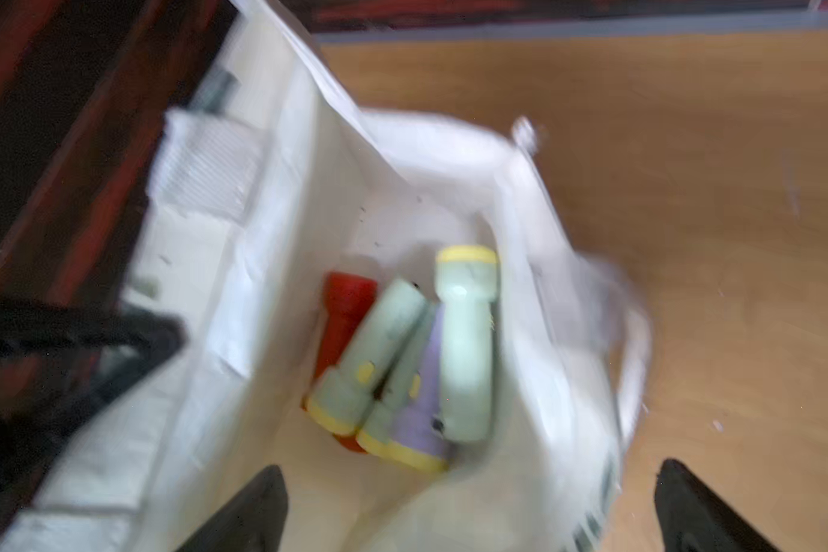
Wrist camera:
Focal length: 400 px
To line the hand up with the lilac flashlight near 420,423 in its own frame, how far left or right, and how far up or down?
31 mm left, 137 mm down

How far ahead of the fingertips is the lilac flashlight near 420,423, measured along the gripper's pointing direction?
144 mm

